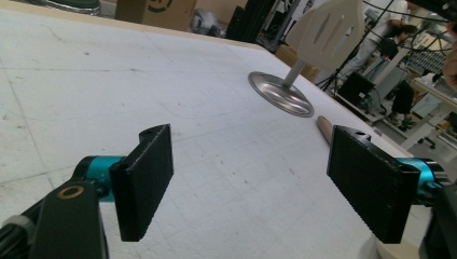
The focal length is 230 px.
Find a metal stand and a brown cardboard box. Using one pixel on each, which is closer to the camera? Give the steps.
Metal stand: at (276, 90), depth ≈ 44.1 cm
Brown cardboard box: at (165, 13), depth ≈ 172.2 cm
Comparison: 44.1 < 172.2
Answer: metal stand
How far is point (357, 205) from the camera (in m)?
0.083
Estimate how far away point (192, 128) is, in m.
0.258
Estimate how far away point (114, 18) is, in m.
1.746
